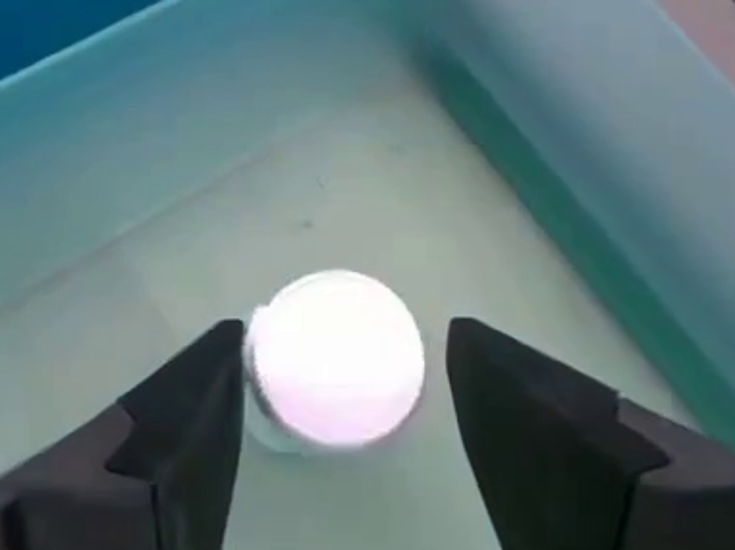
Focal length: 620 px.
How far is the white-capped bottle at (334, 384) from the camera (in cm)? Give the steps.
Actual size ~ 2.5 cm
Endpoints: (334, 271), (334, 452)
Apparent size = 452 - 271 = 181 px
Distance = focal length * actual size / apparent size = 620 * 2.5 / 181 = 8.6 cm
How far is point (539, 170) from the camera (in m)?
0.149
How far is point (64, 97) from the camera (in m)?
0.141
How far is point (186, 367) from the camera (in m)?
0.082
